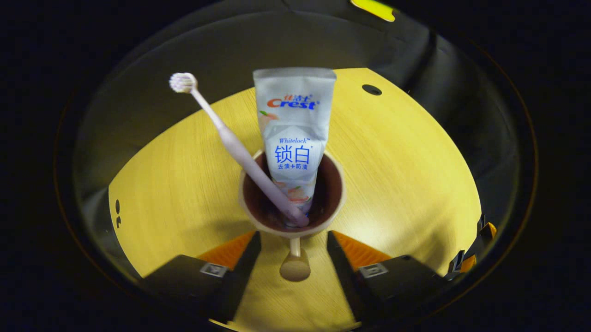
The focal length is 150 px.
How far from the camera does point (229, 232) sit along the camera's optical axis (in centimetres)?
17.4

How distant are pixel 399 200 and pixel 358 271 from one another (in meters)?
0.18

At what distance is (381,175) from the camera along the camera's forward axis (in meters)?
0.21

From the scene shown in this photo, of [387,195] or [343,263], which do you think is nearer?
[343,263]

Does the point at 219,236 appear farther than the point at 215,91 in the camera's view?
No

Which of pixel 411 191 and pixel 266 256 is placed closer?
pixel 266 256

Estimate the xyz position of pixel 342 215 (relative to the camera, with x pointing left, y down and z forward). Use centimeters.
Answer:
(-6.6, 7.2, 18.8)

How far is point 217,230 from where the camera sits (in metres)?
0.17

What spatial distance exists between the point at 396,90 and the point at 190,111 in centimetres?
57.2

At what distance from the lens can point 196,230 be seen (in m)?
0.18

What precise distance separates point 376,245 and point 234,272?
193mm

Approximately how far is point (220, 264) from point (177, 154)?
26.8 centimetres

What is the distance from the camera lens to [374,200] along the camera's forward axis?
19.1cm

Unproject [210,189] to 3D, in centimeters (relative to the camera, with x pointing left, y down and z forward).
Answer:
(12.8, 3.4, 19.6)

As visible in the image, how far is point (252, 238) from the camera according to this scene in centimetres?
12.0

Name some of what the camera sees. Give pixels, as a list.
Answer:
- pale pink toothbrush [231,143]
- beige cup [294,268]
- white toothpaste tube [293,129]

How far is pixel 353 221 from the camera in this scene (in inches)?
7.13

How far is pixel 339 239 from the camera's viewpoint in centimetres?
12.1
